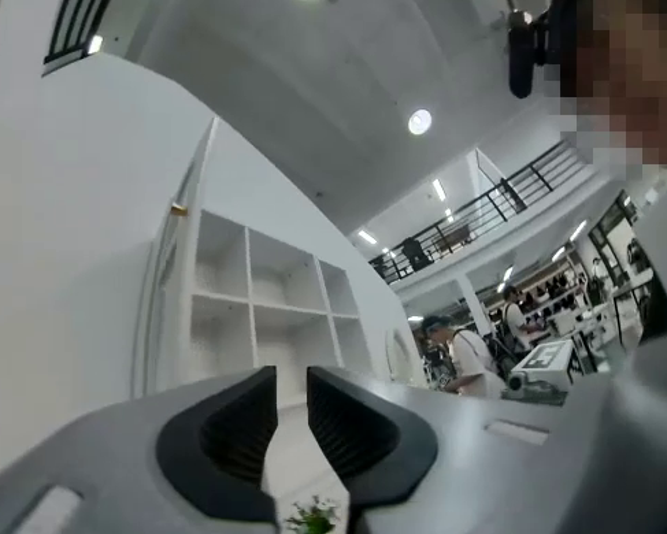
Work out how far the spot at pixel (x=170, y=158) is from the camera's viewpoint. Use m. Answer in JSON.
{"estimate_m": 0.86}
Which is farther out, the spot at pixel (x=410, y=156) or the spot at pixel (x=371, y=121)? Answer in JSON.
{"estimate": "spot at pixel (x=410, y=156)"}
need distance the spot at pixel (x=371, y=121) to the spot at pixel (x=410, y=156)
Use m. Answer in JSON.
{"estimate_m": 1.45}
From where the camera stands, is the spot at pixel (x=318, y=226) or the spot at pixel (x=266, y=178) closer? Answer in JSON.
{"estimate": "spot at pixel (x=266, y=178)"}
What's the depth to the spot at pixel (x=433, y=133)? Use m. Answer in JSON.
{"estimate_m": 4.69}
What is the Euclidean distance between the spot at pixel (x=433, y=133) and the spot at pixel (x=266, y=178)? Use m. Answer in JSON.
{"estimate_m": 5.17}
